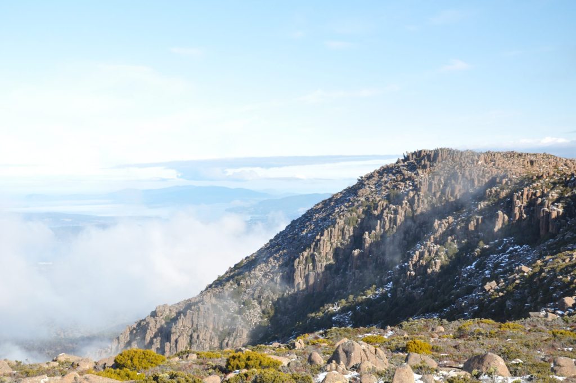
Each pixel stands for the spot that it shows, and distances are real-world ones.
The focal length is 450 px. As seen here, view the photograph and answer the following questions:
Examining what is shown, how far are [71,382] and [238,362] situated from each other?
12.5 m

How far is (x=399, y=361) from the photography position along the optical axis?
35375mm

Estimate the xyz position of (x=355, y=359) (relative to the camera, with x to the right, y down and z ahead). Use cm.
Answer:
(514, 1280, 3453)

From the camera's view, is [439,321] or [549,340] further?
[439,321]

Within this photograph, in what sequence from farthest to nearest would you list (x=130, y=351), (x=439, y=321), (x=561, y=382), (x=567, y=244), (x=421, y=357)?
(x=567, y=244) > (x=439, y=321) > (x=130, y=351) > (x=421, y=357) > (x=561, y=382)

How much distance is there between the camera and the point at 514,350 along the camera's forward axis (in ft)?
121

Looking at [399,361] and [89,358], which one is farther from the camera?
[89,358]

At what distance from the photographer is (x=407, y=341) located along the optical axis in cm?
4438

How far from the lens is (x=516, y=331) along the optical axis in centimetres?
4619

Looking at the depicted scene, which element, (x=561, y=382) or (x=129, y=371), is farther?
(x=129, y=371)

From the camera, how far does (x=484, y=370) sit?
98.9ft

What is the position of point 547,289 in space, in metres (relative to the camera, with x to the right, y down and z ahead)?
(36.40, 13.76, 63.28)

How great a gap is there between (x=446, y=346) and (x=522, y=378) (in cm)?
1334

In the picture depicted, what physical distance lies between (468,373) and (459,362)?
204 inches

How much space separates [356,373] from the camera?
3234cm

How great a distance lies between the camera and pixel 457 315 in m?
71.0

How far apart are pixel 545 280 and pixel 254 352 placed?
4804 centimetres

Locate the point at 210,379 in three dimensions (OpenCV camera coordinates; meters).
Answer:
(-5.59, 13.50, 32.38)

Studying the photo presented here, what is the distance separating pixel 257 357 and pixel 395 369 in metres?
11.9

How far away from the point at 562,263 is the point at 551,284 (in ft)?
22.1

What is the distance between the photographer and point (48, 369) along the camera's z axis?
40625 mm

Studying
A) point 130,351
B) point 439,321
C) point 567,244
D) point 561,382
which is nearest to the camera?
point 561,382

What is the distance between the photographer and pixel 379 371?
32250mm
